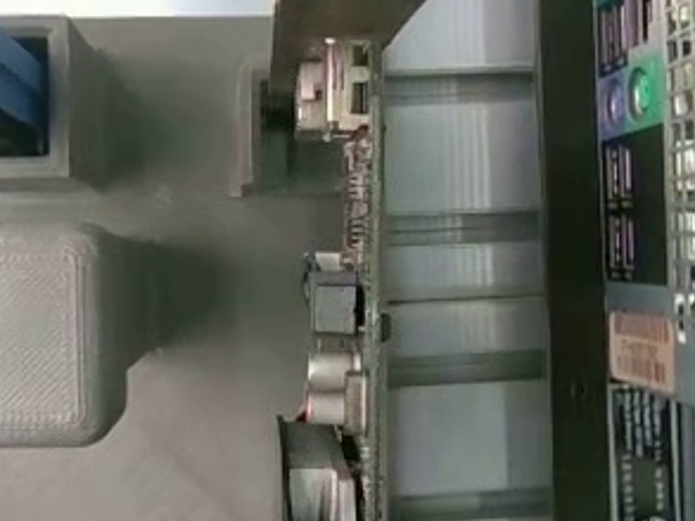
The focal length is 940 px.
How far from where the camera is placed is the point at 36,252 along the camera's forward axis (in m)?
0.119

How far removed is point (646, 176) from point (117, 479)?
0.162m

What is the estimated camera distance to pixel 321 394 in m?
0.156

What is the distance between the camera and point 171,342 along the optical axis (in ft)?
0.851

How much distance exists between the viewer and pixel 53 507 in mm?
256

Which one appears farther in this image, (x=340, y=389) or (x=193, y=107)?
(x=193, y=107)

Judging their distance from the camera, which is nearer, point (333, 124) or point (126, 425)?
point (333, 124)

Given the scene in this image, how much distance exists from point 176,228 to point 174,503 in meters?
0.078

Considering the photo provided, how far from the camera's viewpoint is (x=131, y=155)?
25.7 centimetres

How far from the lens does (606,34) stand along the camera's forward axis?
24.9 cm

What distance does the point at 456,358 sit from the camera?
0.892 feet

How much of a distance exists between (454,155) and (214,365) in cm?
9.1

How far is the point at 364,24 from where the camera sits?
137 millimetres

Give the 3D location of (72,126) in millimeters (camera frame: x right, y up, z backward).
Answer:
(-67, 32, -222)

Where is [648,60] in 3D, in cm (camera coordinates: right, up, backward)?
(7.1, 4.7, -22.6)

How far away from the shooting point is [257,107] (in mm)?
222

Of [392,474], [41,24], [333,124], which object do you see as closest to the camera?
[333,124]

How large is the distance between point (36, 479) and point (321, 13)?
0.581 ft

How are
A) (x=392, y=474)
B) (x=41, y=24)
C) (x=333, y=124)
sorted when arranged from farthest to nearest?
(x=392, y=474) > (x=41, y=24) > (x=333, y=124)

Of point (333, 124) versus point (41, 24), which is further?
point (41, 24)

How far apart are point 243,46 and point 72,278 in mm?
153

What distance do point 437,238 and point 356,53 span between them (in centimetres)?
13.2

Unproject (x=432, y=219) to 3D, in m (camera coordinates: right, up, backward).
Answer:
(0.024, 0.012, -0.271)
